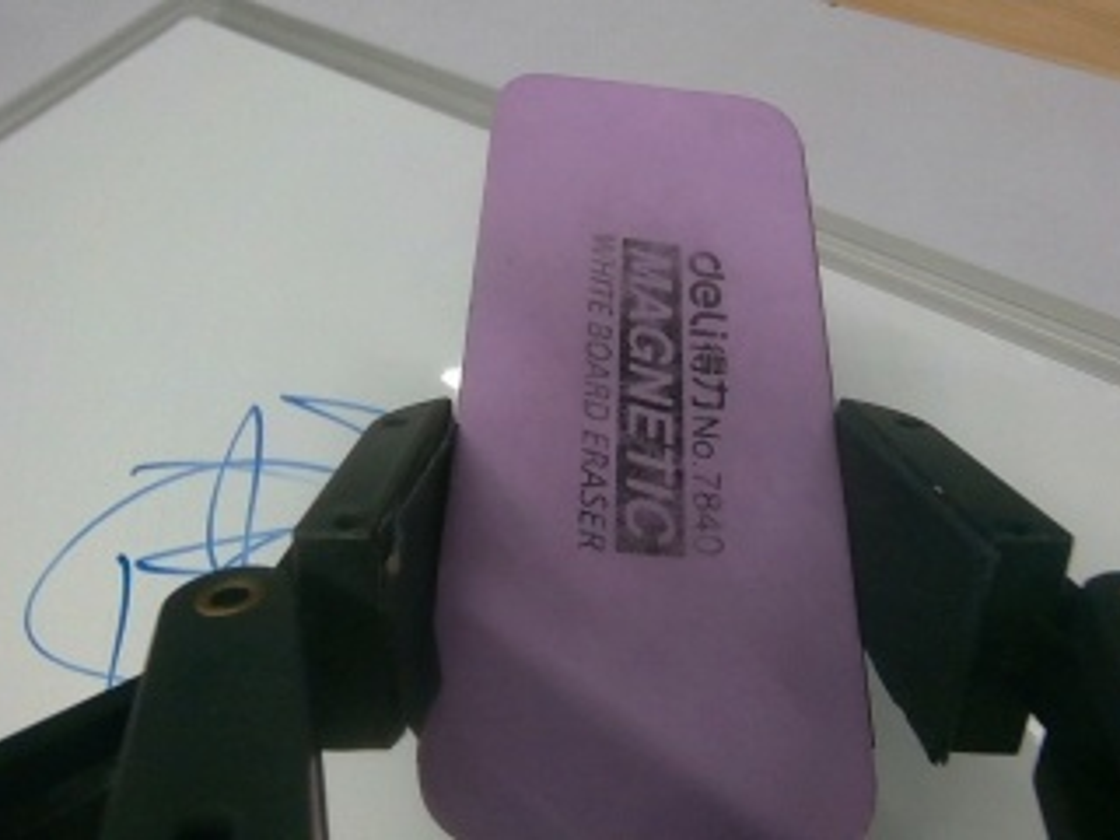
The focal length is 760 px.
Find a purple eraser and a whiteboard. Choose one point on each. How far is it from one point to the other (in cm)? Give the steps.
Purple eraser: pixel (652, 712), depth ≈ 7.6 cm
Whiteboard: pixel (155, 299), depth ≈ 22.3 cm
Gap in the image plane ≈ 14.5 cm
Depth gap = 22.3 − 7.6 = 14.7 cm
Total distance = √(gap in the image plane² + depth gap²) = √(14.5² + 14.7²) = 20.6 cm
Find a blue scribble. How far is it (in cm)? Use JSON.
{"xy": [243, 470], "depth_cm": 18.6}
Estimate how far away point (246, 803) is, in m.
0.045
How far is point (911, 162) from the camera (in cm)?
22.8
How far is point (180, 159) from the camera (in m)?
0.258
